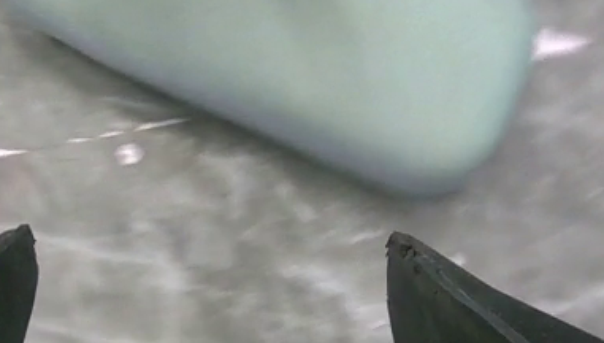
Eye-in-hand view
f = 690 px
> How far from the camera would you say the spot at pixel <408, 99> is (mm)?
That's 208 millimetres.
> How far from the camera would you say the spot at pixel <468, 253> is (mm)?
That's 253 millimetres.
> How far from the camera would you say the spot at pixel <547, 213> is (mm)?
That's 260 millimetres.
> How far from the camera would you say the spot at pixel <80, 275> is (mm)?
That's 232 millimetres.
